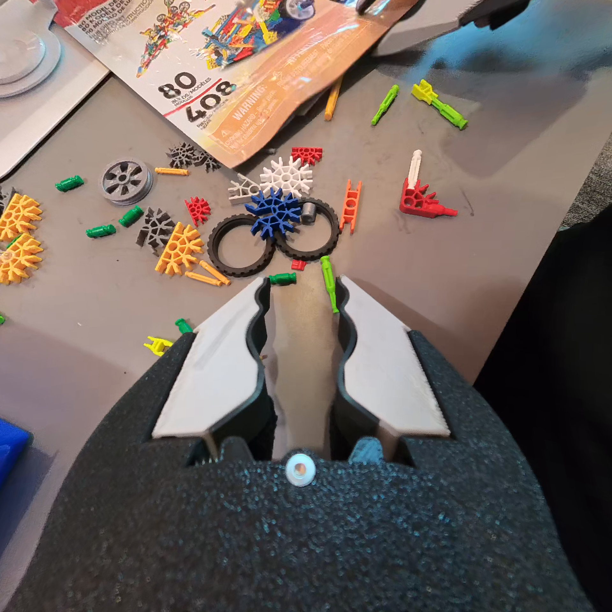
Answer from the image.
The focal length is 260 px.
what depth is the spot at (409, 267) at Roughly 165 millimetres.
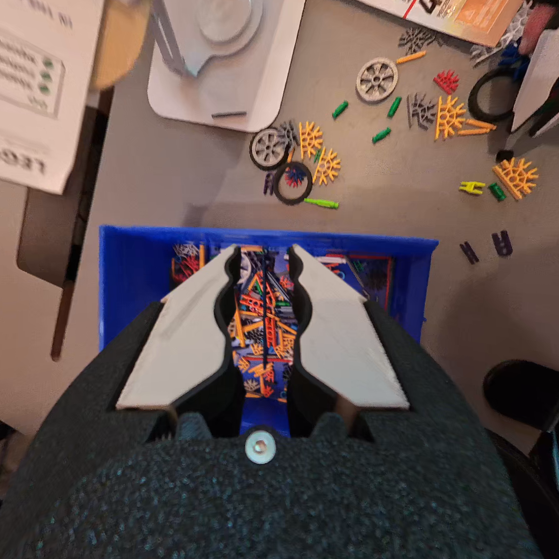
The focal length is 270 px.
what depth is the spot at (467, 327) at Roughly 284 millimetres.
